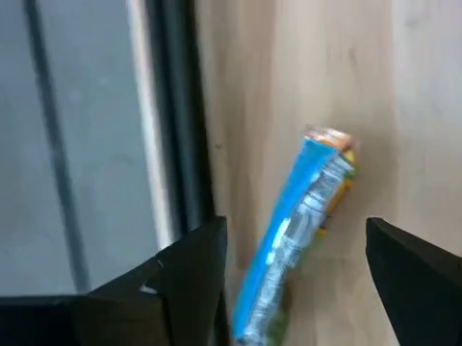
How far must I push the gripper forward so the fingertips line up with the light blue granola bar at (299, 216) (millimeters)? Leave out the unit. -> 29
